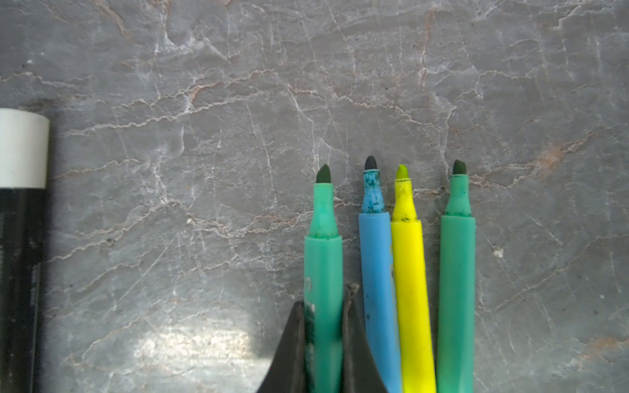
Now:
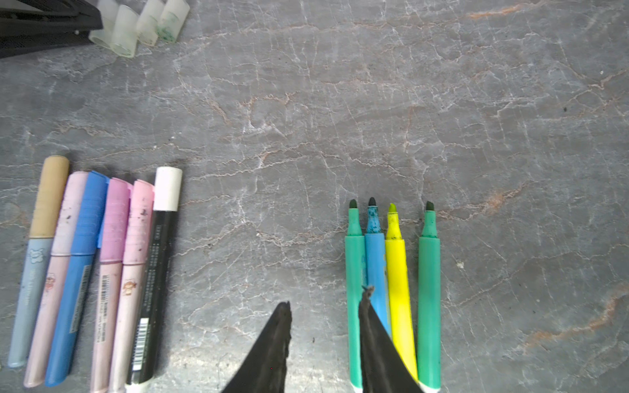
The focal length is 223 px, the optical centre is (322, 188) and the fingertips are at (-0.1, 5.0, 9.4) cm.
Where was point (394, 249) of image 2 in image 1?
[406, 236]
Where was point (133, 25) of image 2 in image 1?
out of view
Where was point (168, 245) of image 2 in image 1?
[26, 246]
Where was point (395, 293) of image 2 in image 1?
[407, 303]
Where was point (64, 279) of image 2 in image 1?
out of view
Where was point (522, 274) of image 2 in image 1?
[582, 262]
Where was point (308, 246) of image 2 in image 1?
[272, 235]
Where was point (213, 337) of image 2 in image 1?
[126, 382]
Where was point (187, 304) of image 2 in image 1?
[79, 336]
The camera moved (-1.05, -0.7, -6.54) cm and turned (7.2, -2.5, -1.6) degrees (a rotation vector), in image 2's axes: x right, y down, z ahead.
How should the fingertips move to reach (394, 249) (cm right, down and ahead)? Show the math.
Match in image 1: (406, 236)
Lens distortion: small
With the camera's turn undone = (406, 236) rotated by (-7.2, 2.5, 1.6) degrees = (419, 270)
Shift in x = 419 - 394 = 25 px
Pixels from centre = 419 - 322 = 97 px
Depth = (focal length * move right - pixels from centre * move ahead) / shift = (223 * (-1.05) - 97 * (-6.54)) / 25 = (-234.15 - (-634.38)) / 25 = 400.23 / 25 = 16.0 cm
Right of the camera ~ 5.2 cm
Down from the camera ~ 4.1 cm
Offset = (right, down, depth) - fingertips = (5.2, 4.1, 16.0) - (-0.1, 5.0, 9.4) = (5.3, -0.9, 6.6) cm
Would closing now pinch that exact spot? no
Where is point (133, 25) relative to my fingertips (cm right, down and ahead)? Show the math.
Match in image 1: out of view, so can't triangulate
Depth ~ 19.0 cm
Right of the camera ~ -16.2 cm
Down from the camera ~ -13.1 cm
Offset = (right, down, depth) - fingertips = (-16.2, -13.1, 19.0) - (-0.1, 5.0, 9.4) = (-16.1, -18.1, 9.6) cm
Would closing now pinch that exact spot? no
